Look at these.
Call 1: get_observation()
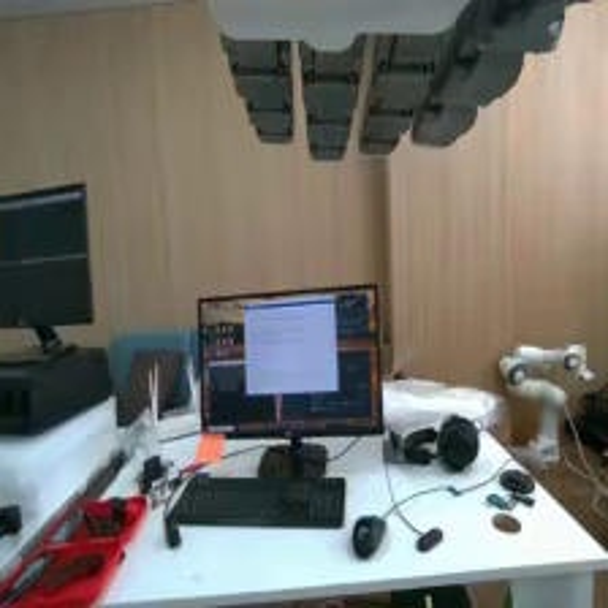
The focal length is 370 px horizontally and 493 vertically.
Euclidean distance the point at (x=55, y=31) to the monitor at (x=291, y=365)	3045 millimeters
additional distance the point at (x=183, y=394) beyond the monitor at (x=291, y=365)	1308 millimeters
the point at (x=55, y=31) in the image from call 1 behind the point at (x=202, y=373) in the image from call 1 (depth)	1676 millimeters
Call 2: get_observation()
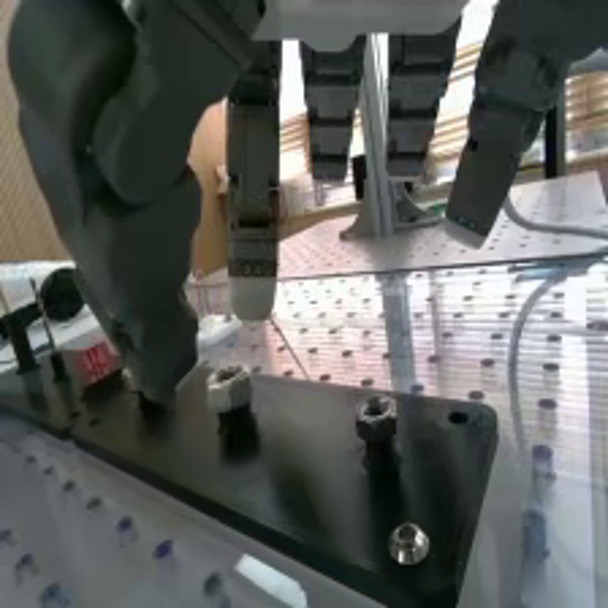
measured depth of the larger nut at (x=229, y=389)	149 millimeters
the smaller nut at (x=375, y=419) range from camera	112 millimeters
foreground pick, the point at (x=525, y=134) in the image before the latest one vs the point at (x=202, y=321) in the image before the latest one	The point at (x=202, y=321) in the image before the latest one
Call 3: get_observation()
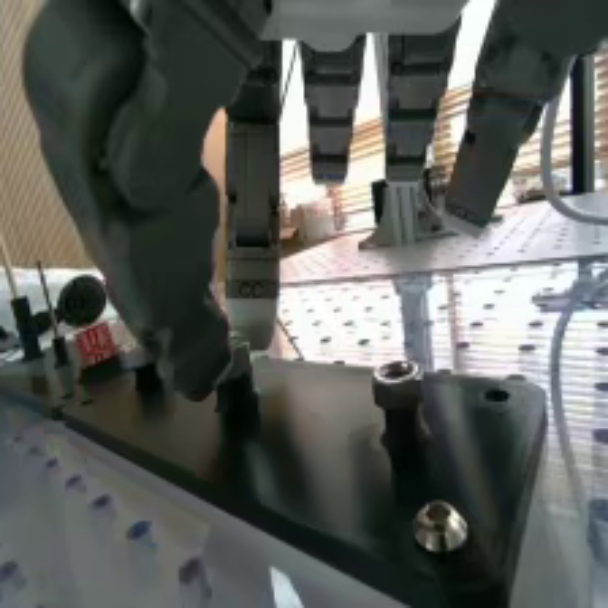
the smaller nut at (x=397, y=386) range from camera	92 millimeters
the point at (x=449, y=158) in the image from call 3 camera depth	2430 millimeters
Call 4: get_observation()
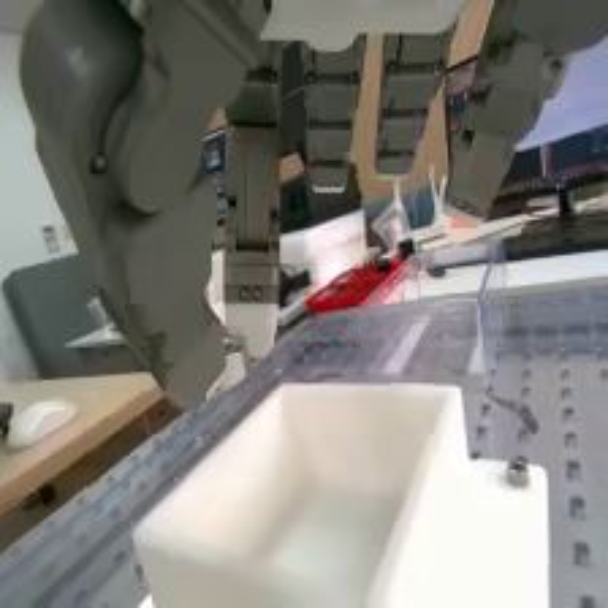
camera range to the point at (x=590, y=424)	269 millimeters
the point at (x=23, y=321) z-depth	2721 millimeters
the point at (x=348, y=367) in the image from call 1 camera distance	1067 millimeters
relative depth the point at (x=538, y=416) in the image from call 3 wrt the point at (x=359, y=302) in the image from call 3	-173 millimeters
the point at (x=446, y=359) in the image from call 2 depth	181 millimeters
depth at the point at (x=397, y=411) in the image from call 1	1104 millimeters
